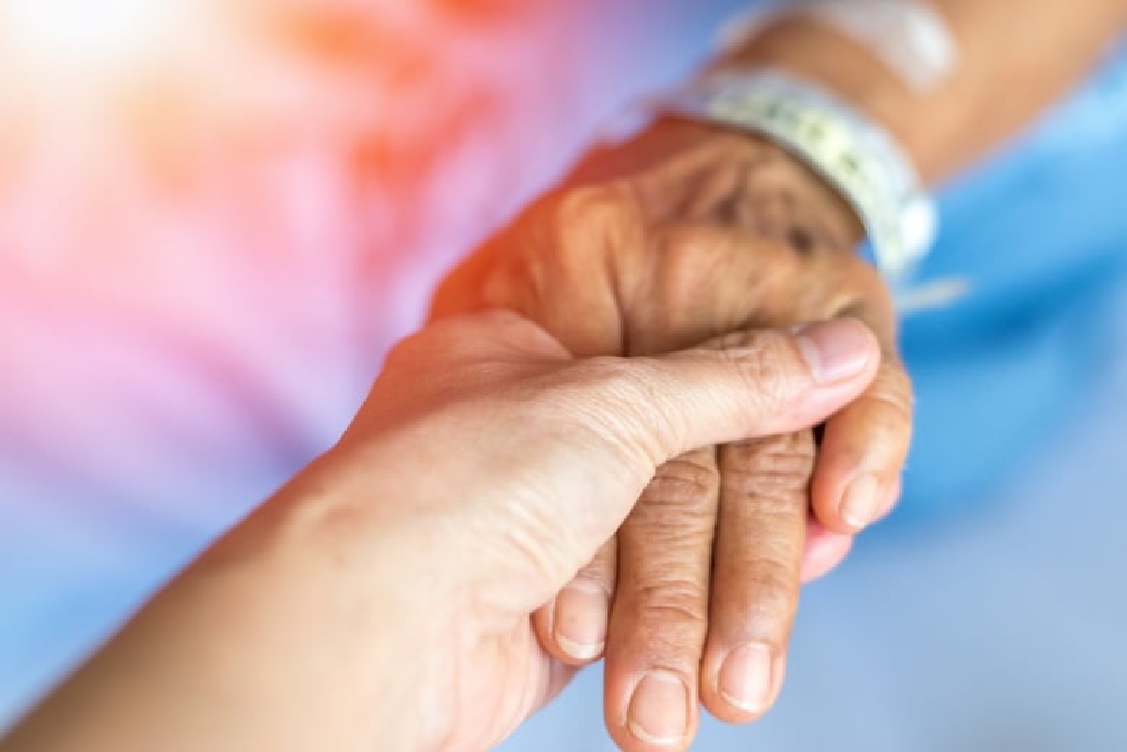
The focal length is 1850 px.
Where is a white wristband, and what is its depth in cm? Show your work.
Position in the image: (827, 154)
Opposite edges: (714, 75), (934, 232)
Apparent span = sqrt((934 - 714)^2 + (232 - 75)^2) = 270 px
Actual span: about 5.6 cm
Distance from the camera = focal length * actual span / apparent span = 1850 * 5.6 / 270 = 38.4 cm
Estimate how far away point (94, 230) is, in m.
0.42
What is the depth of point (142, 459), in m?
0.42
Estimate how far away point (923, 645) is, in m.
0.38
